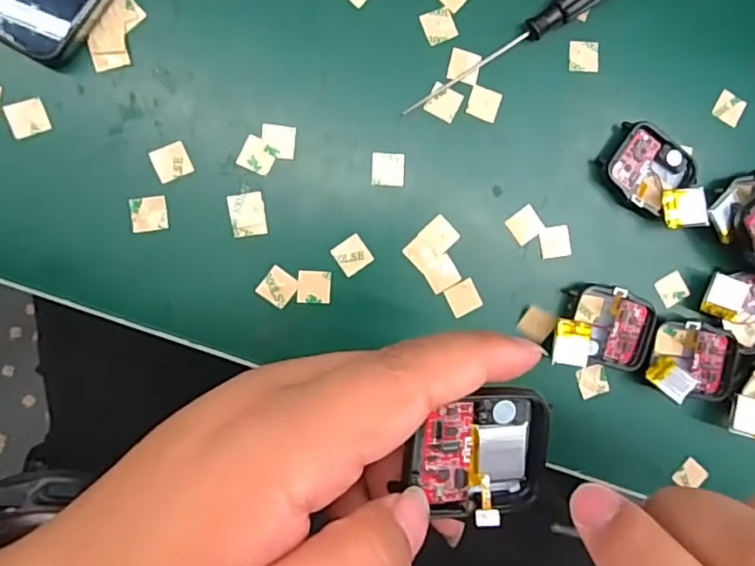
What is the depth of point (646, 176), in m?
0.28
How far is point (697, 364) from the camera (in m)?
0.28
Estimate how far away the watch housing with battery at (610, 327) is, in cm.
28.6
